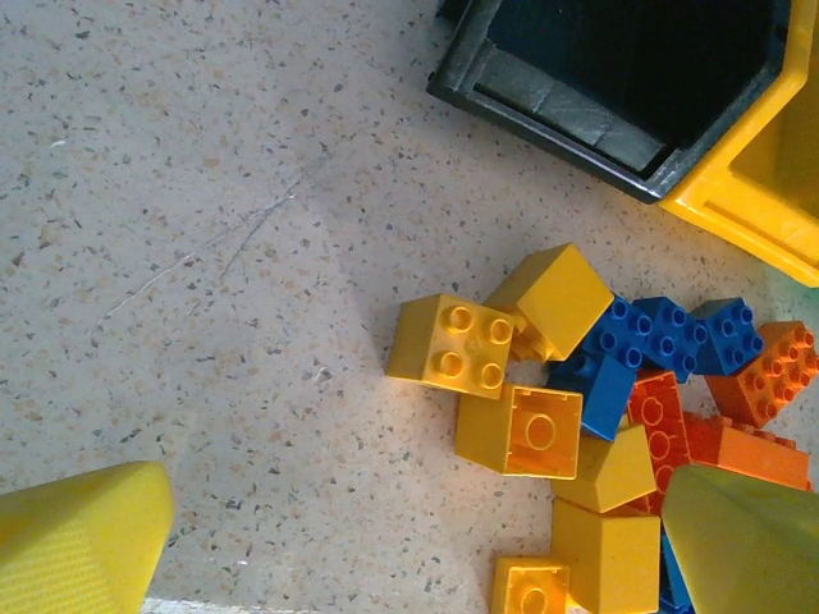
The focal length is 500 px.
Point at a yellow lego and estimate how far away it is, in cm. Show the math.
Pixel: (453, 342)
Edge pixels: (442, 387), (463, 299)
Size in pixels = sqrt((463 - 442)^2 + (387 - 299)^2) = 90 px
Physical size ≈ 3.2 cm
Distance = focal length * physical size / size in pixels = 500 * 3.2 / 90 = 17.8 cm
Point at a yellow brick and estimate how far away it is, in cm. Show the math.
Pixel: (616, 473)
Edge pixels: (594, 438), (609, 509)
Size in pixels = sqrt((609 - 594)^2 + (509 - 438)^2) = 73 px
Physical size ≈ 2.8 cm
Distance = focal length * physical size / size in pixels = 500 * 2.8 / 73 = 19.2 cm
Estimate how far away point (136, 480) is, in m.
0.083
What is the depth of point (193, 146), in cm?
18.4
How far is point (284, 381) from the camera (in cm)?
18.9
